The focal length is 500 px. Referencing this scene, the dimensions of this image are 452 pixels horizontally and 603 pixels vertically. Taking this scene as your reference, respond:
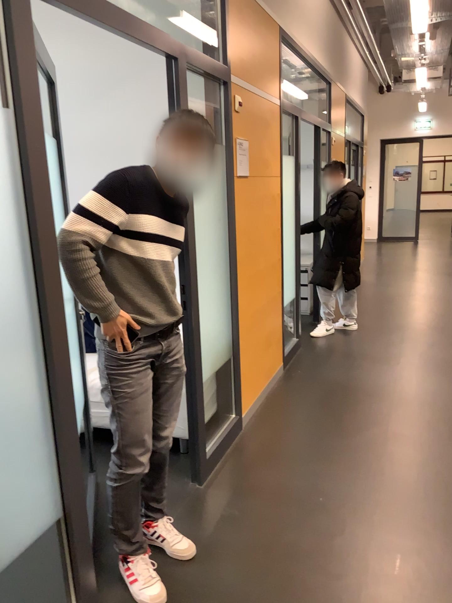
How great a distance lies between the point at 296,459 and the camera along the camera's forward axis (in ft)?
9.23

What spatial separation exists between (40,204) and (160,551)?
152 cm

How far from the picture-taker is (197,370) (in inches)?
98.3

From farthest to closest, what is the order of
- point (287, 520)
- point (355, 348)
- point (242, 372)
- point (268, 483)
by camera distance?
point (355, 348), point (242, 372), point (268, 483), point (287, 520)

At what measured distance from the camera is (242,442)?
120 inches

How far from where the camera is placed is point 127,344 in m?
1.78

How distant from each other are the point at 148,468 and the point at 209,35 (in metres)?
2.62

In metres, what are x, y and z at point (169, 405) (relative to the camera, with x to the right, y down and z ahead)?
(-0.22, 0.45, 2.03)

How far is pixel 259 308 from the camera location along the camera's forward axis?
3465 millimetres

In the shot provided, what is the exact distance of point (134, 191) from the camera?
5.67 ft

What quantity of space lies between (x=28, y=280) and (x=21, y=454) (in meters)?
0.50

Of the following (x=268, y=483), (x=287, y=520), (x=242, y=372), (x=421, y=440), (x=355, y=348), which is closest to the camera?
(x=287, y=520)

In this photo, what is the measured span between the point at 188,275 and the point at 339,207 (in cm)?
292

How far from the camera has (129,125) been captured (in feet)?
11.7

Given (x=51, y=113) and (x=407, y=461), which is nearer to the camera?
(x=51, y=113)

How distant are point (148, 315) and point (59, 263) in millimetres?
394

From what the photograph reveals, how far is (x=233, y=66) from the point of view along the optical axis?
284 cm

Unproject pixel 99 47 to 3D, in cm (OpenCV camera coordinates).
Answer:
(-88, -172, 348)

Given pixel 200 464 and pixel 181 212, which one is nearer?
pixel 181 212

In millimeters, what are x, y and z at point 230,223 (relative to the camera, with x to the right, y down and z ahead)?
(33, -413, 2910)

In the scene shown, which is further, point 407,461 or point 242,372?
point 242,372

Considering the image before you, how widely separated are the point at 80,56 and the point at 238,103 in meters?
1.30

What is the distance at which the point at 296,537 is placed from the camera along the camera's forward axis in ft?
7.19
